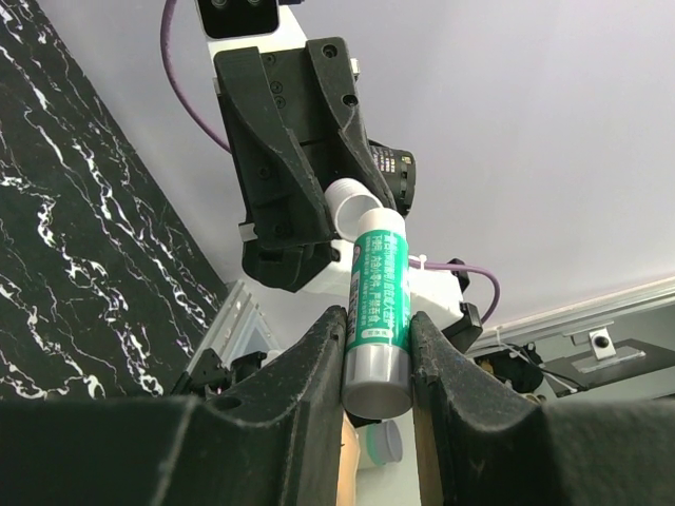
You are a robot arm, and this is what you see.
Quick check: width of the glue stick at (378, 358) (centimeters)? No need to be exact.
2 cm.

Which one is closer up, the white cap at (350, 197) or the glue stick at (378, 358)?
The glue stick.

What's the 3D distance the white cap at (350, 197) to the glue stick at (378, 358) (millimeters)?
70 mm.

